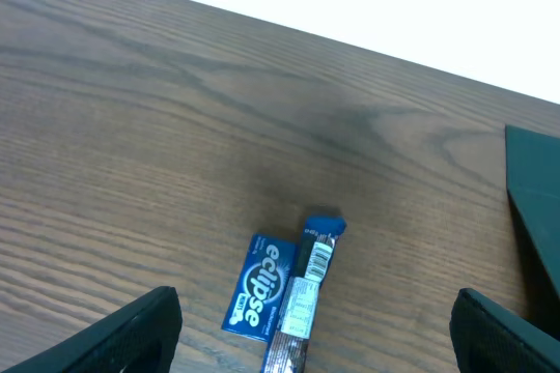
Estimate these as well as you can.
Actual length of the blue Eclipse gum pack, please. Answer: 7.5 cm.
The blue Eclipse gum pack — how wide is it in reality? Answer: 3.5 cm.
